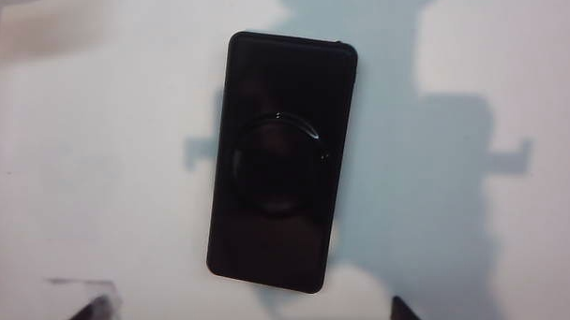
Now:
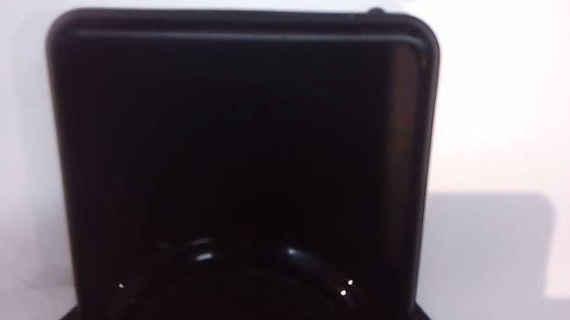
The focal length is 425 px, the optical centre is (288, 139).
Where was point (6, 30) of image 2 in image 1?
[211, 44]
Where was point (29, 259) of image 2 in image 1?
[205, 132]
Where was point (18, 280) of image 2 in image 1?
[199, 141]
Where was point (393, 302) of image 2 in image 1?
[339, 146]
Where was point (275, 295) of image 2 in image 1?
[295, 135]
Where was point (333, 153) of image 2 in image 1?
[318, 87]
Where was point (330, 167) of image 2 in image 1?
[317, 92]
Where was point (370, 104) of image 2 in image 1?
[331, 71]
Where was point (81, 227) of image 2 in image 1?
[232, 110]
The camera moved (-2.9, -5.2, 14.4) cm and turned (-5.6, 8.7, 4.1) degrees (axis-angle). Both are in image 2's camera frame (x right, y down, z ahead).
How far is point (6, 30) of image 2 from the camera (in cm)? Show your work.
Same point in image 1: (211, 44)
Lens distortion: small
With the camera's turn undone = (211, 44) rotated by (5.6, -8.7, -4.1) degrees = (130, 3)
Shift in x = 130 − 6 = 124 px
Pixels from centre = 130 − 288 = -158 px
Depth = (focal length × move right − pixels from centre × move ahead) / shift = (425 × (-2.9) − (-158) × 14.4) / 124 = (-1232.5 − (-2275.2)) / 124 = 1042.7 / 124 = 8.4 cm
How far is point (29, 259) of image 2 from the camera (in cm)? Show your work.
Same point in image 1: (205, 132)
Lens distortion: small
With the camera's turn undone = (205, 132) rotated by (5.6, -8.7, -4.1) degrees = (133, 98)
Shift in y = 98 − 259 = -161 px
Pixels from centre = 98 − 139 = -41 px
Depth = (focal length × move down − pixels from centre × move ahead) / shift = (425 × (-5.2) − (-41) × 14.4) / (-161) = (-2210 − (-590.4)) / (-161) = -1619.6 / (-161) = 10.1 cm
